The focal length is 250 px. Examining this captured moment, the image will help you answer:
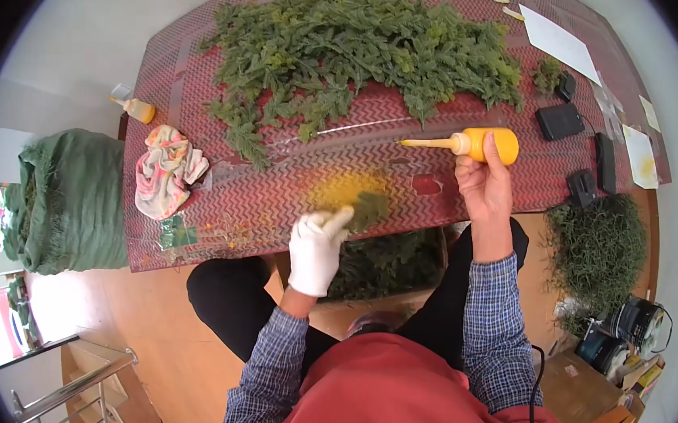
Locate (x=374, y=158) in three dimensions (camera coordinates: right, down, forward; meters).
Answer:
(0.064, -0.097, 0.442)

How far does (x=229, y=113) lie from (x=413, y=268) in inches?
22.79

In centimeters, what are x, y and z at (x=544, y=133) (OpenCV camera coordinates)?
(46.1, -19.1, 39.7)

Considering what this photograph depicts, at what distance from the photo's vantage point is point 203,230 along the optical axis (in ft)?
1.595

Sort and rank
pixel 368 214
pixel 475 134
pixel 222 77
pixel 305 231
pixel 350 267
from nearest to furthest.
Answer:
pixel 475 134, pixel 305 231, pixel 368 214, pixel 222 77, pixel 350 267

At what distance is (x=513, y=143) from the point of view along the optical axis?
0.282 m

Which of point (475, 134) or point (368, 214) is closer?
point (475, 134)

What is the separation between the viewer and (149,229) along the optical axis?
1.716 ft

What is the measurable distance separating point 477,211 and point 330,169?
0.871 ft

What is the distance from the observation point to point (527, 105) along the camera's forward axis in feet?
1.329

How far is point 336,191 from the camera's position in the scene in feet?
1.472

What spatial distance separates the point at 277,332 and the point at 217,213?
28.6 cm

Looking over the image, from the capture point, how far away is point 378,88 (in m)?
0.448

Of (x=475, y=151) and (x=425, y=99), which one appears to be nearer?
(x=475, y=151)

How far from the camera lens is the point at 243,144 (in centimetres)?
43.9

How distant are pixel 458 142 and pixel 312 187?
0.875 ft

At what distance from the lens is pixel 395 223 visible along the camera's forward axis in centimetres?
43.3

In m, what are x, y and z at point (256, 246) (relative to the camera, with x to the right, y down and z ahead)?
(-0.163, 0.066, 0.466)

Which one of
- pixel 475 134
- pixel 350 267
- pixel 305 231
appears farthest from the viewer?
pixel 350 267

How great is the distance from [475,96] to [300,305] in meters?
0.522

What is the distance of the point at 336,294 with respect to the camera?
63.0 centimetres

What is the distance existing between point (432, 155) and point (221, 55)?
1.921ft

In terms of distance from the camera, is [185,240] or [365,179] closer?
[365,179]
